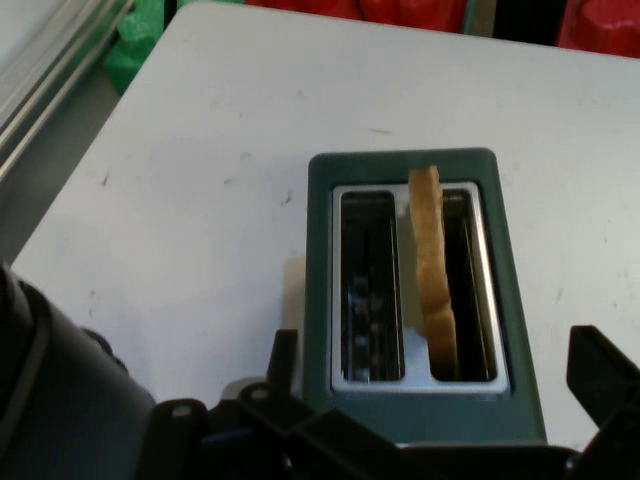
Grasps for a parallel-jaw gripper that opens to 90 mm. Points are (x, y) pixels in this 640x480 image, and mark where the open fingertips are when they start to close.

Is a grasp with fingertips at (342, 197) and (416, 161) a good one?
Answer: No

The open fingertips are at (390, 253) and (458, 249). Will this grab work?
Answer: Yes

